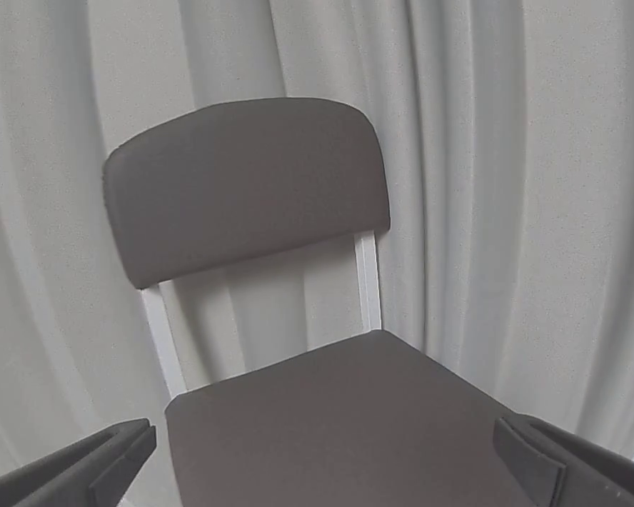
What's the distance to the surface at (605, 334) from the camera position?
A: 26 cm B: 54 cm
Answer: B
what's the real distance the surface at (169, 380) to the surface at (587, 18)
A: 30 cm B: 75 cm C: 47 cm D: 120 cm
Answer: B
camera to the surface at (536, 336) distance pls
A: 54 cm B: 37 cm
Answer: A
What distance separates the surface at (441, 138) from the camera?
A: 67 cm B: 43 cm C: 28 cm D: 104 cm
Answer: B
